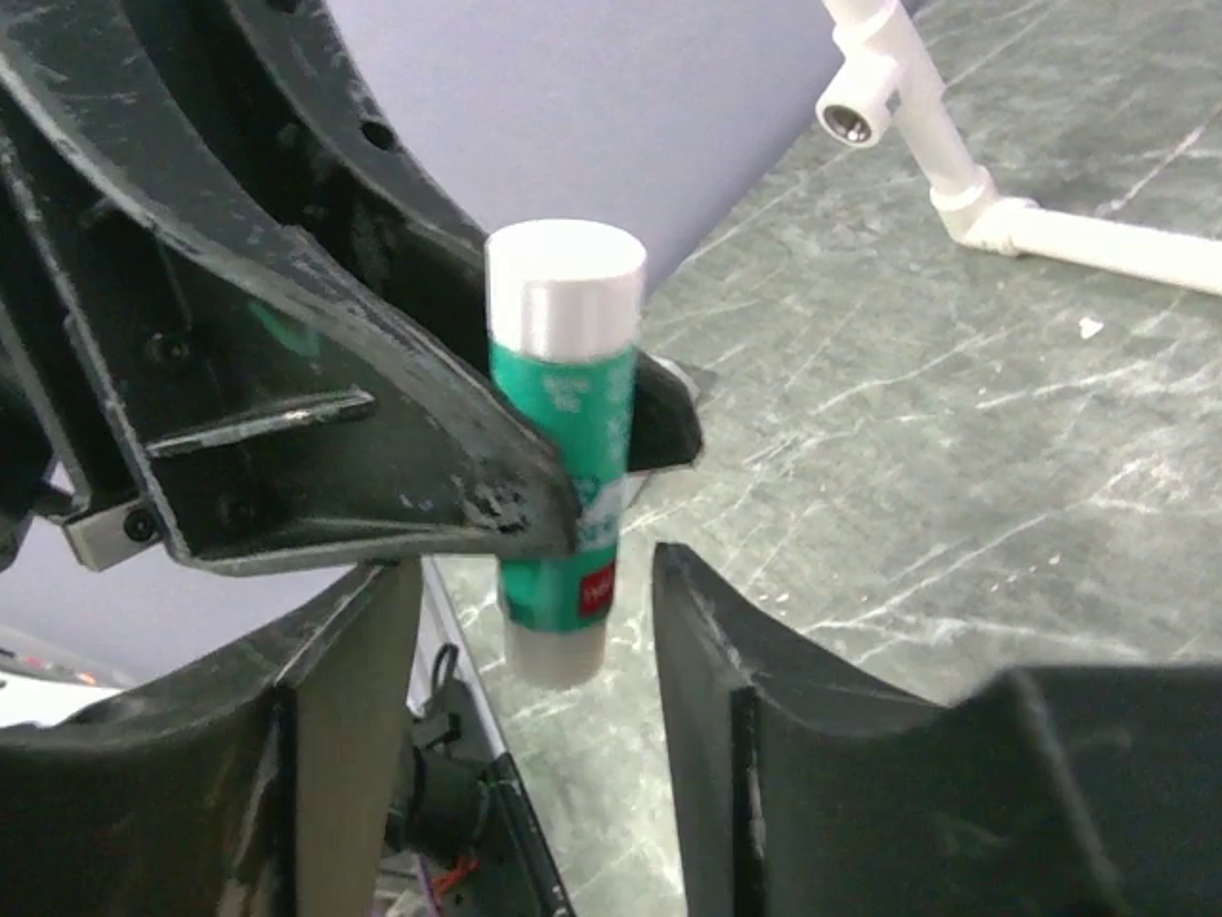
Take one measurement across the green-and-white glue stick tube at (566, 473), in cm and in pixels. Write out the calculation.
True span: about 7.1 cm
Opposite edges: (566, 220), (566, 686)
Span in pixels = 686 - 220 = 466 px
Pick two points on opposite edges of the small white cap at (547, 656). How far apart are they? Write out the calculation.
True span: about 1.5 cm
Opposite edges: (506, 656), (604, 656)
Span in pixels = 604 - 506 = 98 px
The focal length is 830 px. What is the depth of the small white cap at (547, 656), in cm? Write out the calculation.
Distance = focal length * true span / span in pixels = 830 * 1.5 / 98 = 12.7 cm
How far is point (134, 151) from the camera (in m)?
0.121
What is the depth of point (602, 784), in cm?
50.8
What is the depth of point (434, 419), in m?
0.112
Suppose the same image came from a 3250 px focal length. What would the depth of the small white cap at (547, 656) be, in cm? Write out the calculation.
Distance = focal length * true span / span in pixels = 3250 * 1.5 / 98 = 49.7 cm
